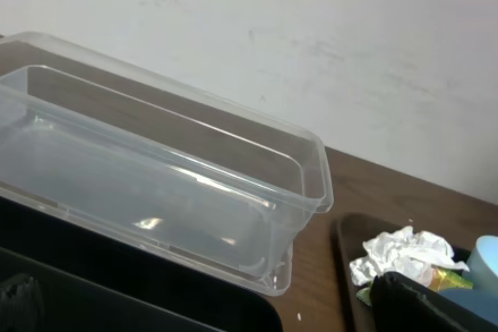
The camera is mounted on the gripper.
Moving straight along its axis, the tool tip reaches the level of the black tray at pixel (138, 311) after 0.123 meters.
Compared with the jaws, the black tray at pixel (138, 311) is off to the left.
